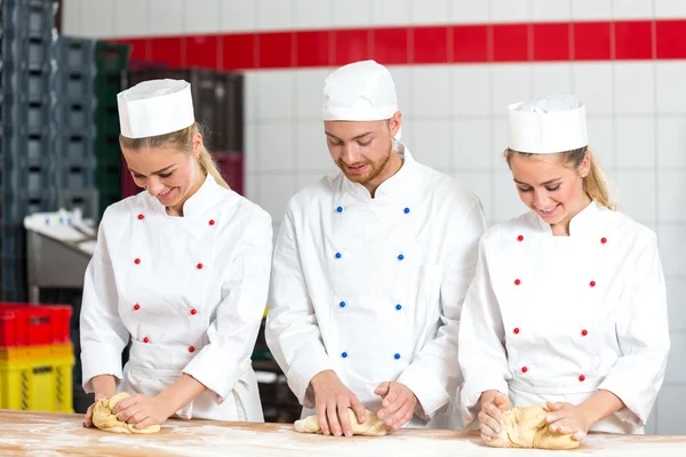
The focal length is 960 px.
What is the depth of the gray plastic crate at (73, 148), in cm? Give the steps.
Edge pixels: (56, 151), (93, 151)
True span ≈ 18.3 cm
Span in pixels = 93 - 56 = 37 px
Distance from the camera = focal length × true span / span in pixels = 960 × 18.3 / 37 = 474.8 cm
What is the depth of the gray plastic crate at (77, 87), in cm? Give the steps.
Edge pixels: (57, 87), (93, 87)
True span ≈ 17.4 cm
Span in pixels = 93 - 57 = 36 px
Distance from the camera = focal length × true span / span in pixels = 960 × 17.4 / 36 = 464.0 cm
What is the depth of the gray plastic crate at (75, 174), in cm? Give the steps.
Edge pixels: (57, 177), (94, 177)
True span ≈ 18.1 cm
Span in pixels = 94 - 57 = 37 px
Distance from the camera = focal length × true span / span in pixels = 960 × 18.1 / 37 = 469.6 cm
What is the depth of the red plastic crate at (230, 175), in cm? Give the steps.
Edge pixels: (239, 152), (239, 194)
True span ≈ 22.1 cm
Span in pixels = 194 - 152 = 42 px
Distance from the camera = focal length × true span / span in pixels = 960 × 22.1 / 42 = 505.1 cm
